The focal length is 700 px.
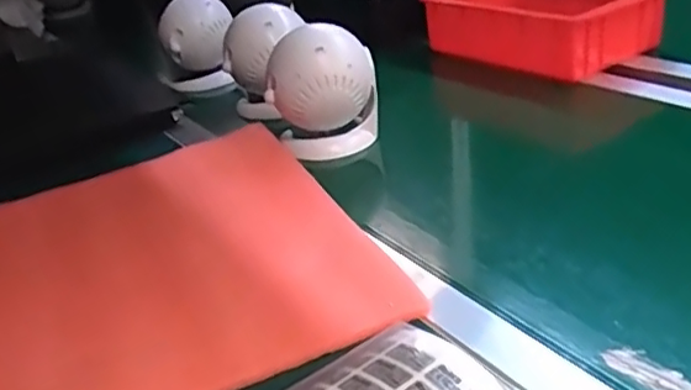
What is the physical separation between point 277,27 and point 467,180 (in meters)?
0.503

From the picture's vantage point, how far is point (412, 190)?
1.296 metres

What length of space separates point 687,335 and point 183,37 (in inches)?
31.00

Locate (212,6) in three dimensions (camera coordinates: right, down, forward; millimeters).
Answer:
(-195, -276, 1034)

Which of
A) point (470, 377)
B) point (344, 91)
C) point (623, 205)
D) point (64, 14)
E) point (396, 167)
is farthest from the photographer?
point (64, 14)

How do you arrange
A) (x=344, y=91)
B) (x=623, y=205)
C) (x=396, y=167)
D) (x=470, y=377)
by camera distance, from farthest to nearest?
(x=396, y=167), (x=623, y=205), (x=344, y=91), (x=470, y=377)

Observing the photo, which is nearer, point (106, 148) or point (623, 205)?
point (106, 148)

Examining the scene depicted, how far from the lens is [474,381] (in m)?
0.406

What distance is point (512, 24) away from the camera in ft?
3.001

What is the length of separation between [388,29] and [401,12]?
0.032 meters

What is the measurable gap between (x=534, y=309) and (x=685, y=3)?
0.898m

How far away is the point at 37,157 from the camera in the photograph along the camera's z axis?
789mm

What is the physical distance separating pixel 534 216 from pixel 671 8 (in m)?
0.408

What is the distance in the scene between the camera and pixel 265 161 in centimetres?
70.4

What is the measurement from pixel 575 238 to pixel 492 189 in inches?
6.33

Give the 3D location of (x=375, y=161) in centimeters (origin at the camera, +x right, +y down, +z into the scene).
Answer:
(3.4, -3.8, 79.4)

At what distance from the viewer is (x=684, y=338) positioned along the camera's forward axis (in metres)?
0.453

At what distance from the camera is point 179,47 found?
39.97 inches

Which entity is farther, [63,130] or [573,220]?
[573,220]

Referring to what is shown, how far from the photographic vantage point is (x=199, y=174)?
737 mm

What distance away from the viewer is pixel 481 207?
1.256 meters

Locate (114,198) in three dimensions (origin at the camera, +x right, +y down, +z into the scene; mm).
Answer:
(-245, 3, 745)

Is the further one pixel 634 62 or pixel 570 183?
pixel 570 183
